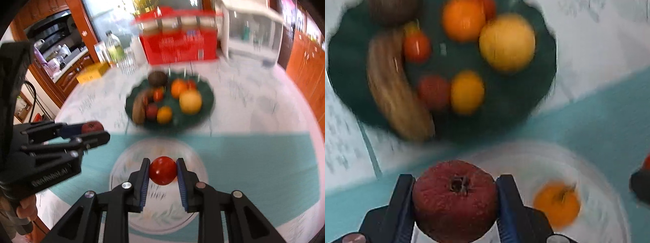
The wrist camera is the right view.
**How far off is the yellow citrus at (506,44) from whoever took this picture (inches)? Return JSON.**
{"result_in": 11.2}

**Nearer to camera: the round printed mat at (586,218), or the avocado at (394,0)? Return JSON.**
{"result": "round printed mat"}

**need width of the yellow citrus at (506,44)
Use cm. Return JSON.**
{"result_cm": 5.6}

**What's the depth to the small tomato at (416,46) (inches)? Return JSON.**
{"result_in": 11.9}

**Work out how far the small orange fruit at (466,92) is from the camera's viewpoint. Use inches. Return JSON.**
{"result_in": 10.9}

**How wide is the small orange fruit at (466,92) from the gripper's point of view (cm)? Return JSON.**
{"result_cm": 3.1}

